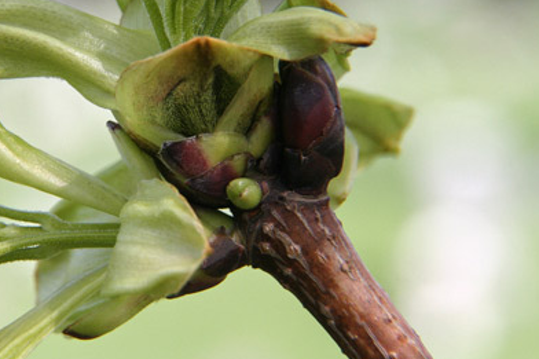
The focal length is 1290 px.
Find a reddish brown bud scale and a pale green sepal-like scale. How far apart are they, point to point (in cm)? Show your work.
Reddish brown bud scale: pixel (310, 125), depth ≈ 11.3 cm
Pale green sepal-like scale: pixel (41, 41), depth ≈ 11.4 cm
Difference across the image ≈ 2.5 cm
Depth difference = 11.4 − 11.3 = 0.1 cm
Distance = √(difference across the image² + depth difference²) = √(2.5² + 0.1²) = 2.5 cm
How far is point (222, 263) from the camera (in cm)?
11.1
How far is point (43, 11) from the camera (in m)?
0.115
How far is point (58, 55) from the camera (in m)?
0.114
